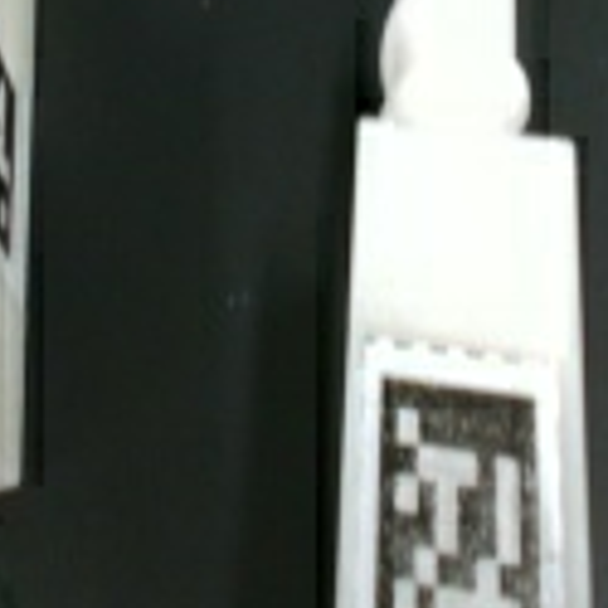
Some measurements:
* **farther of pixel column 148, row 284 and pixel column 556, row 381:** pixel column 148, row 284
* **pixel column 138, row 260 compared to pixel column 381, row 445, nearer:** pixel column 381, row 445
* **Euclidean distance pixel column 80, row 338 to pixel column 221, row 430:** 2.8 cm
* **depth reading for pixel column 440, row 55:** 12.0 cm
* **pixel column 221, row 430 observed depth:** 13.2 cm
